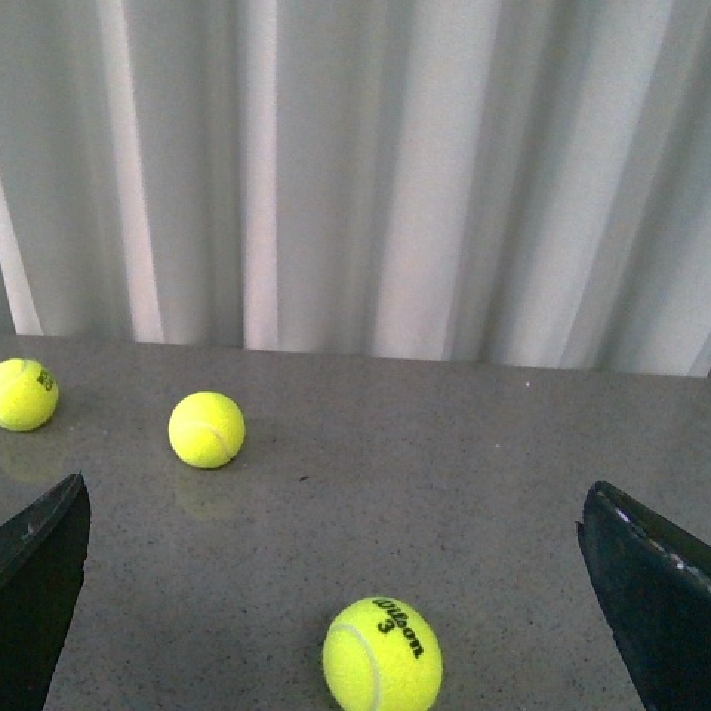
the lettered ball left-right relation to gripper: Right
the lettered ball distance along gripper axis: 11.5 cm
Cam view up-or-down from the gripper axis for the lettered ball: Down
